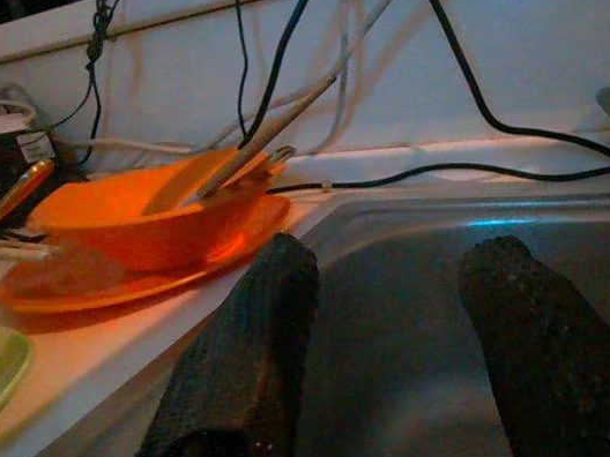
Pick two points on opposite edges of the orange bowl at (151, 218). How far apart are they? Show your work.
Actual span: about 12.1 cm
Edge pixels: (63, 238), (262, 194)
Span in the image = sqrt((262 - 63)^2 + (238 - 194)^2) = 204 px
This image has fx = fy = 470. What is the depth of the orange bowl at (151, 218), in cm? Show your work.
Distance from the camera = focal length * actual span / span in the image = 470 * 12.1 / 204 = 27.9 cm
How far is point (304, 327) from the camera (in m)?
0.083
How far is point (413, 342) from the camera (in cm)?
37.0
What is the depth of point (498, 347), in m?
0.083
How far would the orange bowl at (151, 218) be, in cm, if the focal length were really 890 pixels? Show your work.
Distance from the camera = focal length * actual span / span in the image = 890 * 12.1 / 204 = 52.8 cm
